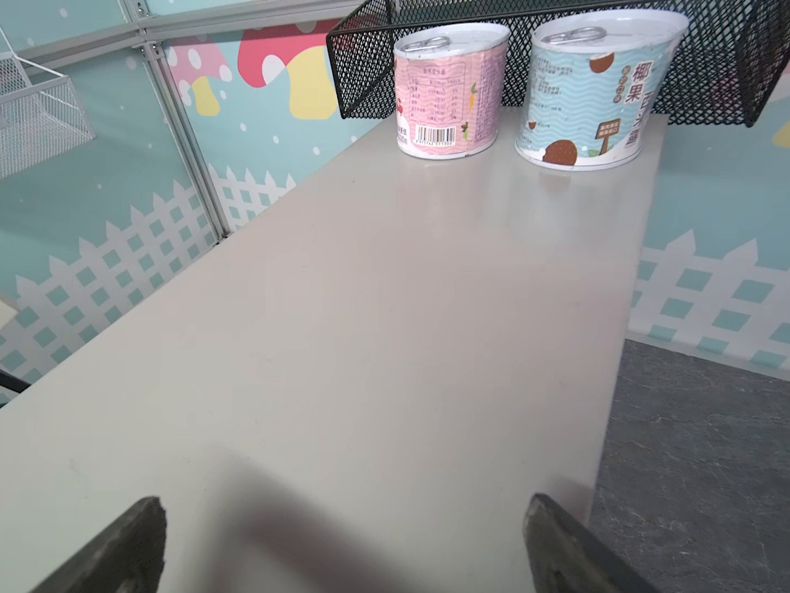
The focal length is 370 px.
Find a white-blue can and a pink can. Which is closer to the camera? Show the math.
White-blue can: pixel (602, 55), depth ≈ 18.9 cm
Pink can: pixel (449, 60), depth ≈ 22.4 cm
Depths: 18.9 < 22.4
Closer: white-blue can
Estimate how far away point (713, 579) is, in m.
0.36
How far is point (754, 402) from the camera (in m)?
0.47
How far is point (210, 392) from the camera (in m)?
0.15
